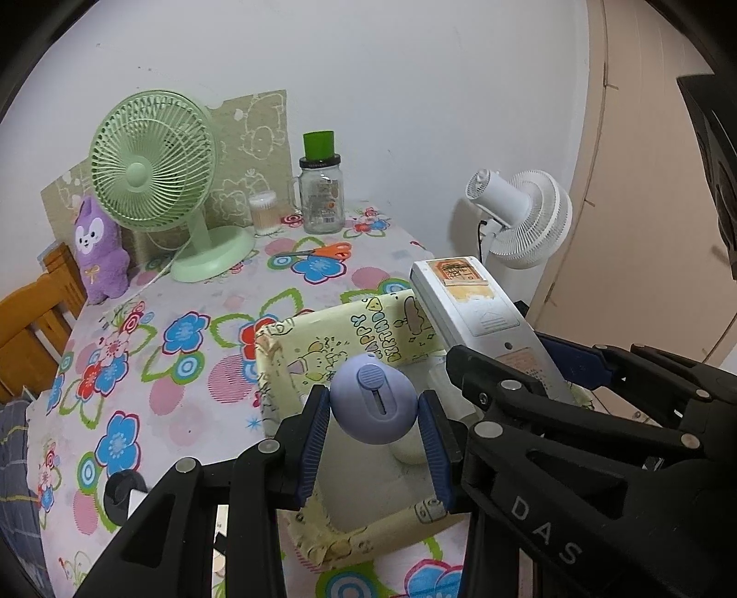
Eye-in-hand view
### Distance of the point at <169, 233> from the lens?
474mm

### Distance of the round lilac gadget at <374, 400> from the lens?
118mm

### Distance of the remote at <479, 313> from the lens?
137mm

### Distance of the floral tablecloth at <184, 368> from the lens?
282mm

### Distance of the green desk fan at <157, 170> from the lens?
241mm

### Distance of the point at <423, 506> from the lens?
113mm

